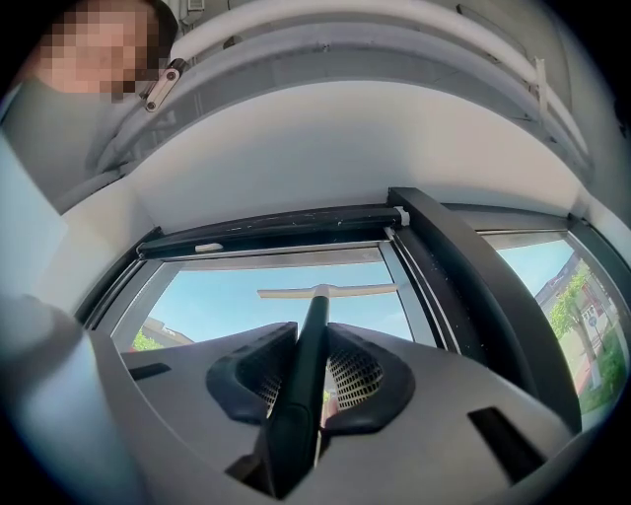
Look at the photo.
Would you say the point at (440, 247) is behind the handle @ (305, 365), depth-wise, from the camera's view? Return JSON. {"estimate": true}
